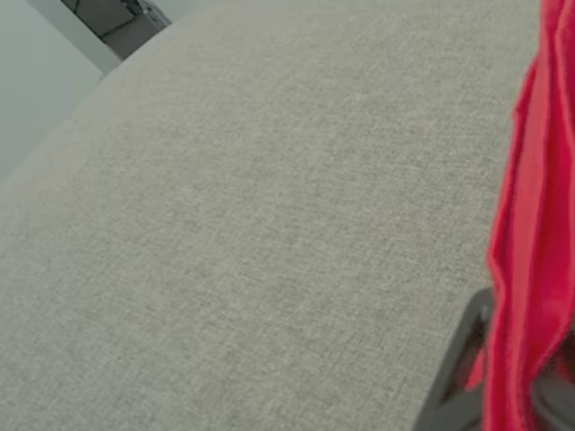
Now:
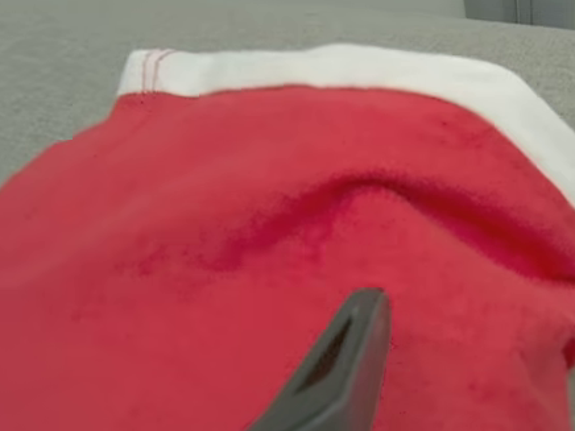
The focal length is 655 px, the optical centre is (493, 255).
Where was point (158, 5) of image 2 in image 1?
out of view
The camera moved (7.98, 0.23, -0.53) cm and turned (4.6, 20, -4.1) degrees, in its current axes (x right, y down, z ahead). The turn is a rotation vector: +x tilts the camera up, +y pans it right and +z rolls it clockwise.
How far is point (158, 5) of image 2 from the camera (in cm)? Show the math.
Match in image 1: out of view, so can't triangulate
Depth by eye ≈ 32.5 cm
